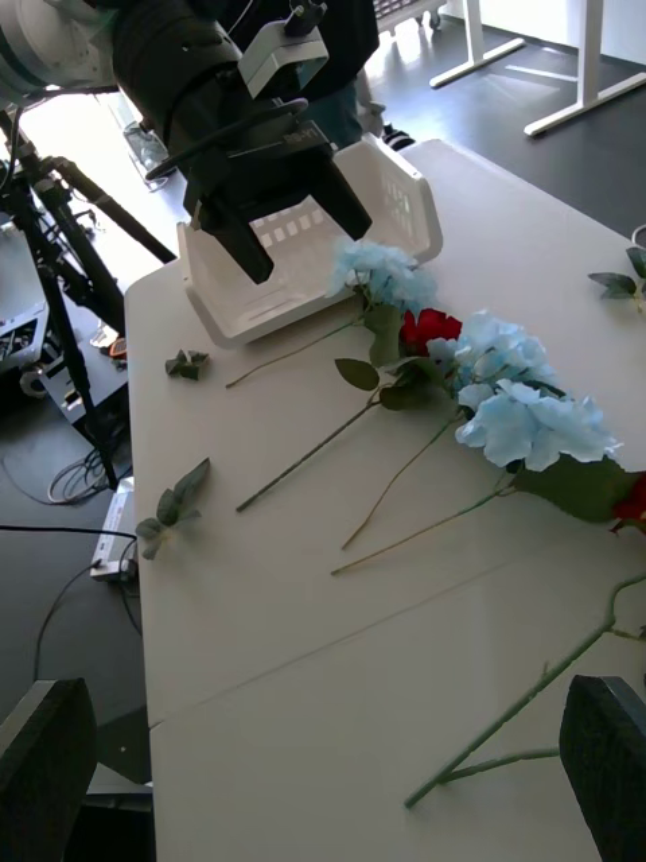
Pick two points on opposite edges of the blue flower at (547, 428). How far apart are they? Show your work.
Actual span ≈ 10.7 cm
Edges: (471, 419), (609, 436)
Apparent span = √((609 − 471)² + (436 − 419)²) = 139 px
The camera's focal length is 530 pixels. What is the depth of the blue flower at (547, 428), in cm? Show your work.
Depth = focal length × actual span ÷ apparent span = 530 × 10.7 ÷ 139 = 40.8 cm
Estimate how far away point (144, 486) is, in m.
0.690
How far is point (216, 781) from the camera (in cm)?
43.4
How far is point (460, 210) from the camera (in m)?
0.860
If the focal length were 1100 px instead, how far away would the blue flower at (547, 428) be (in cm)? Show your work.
Depth = focal length × actual span ÷ apparent span = 1100 × 10.7 ÷ 139 = 84.7 cm
